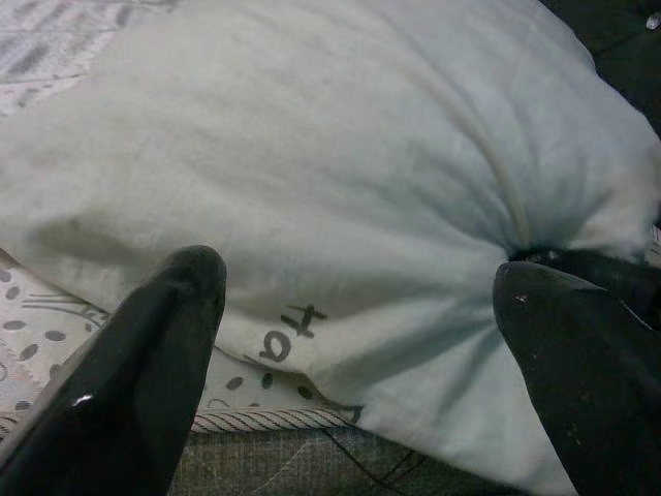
Q1. At what distance from the camera does the spot at (503, 42) appear? Tell me briefly.
A1. The estimated depth of the spot at (503, 42) from the camera is 8.1 inches.

Q2. What distance separates the pillow seen at (342, 195) from the spot at (503, 42)? Tell me briefly.
A2. The distance separating the pillow seen at (342, 195) and the spot at (503, 42) is roughly 4.9 inches.

Q3. What depth would a depth sensor at the camera report for the spot at (221, 273)? Tell me briefly.
A3. Seen from the camera, the spot at (221, 273) lies at a depth of 3.9 inches.

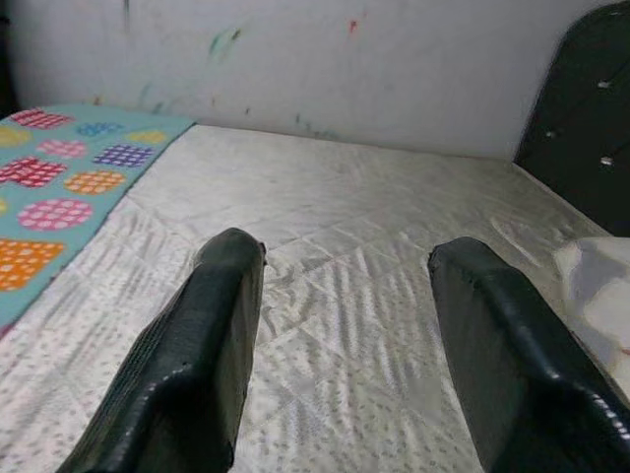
Q4. At what distance from the camera does the spot at (547, 318) appear? Tell me briefly.
A4. The estimated depth of the spot at (547, 318) from the camera is 2.6 inches.

Q5. What distance separates the spot at (280, 350) from the spot at (547, 318)? Tell me briefly.
A5. The distance separating the spot at (280, 350) and the spot at (547, 318) is roughly 20.7 inches.

Q6. What depth would a depth sensor at the camera report for the spot at (69, 298)? Tell me briefly.
A6. Seen from the camera, the spot at (69, 298) lies at a depth of 23.4 inches.

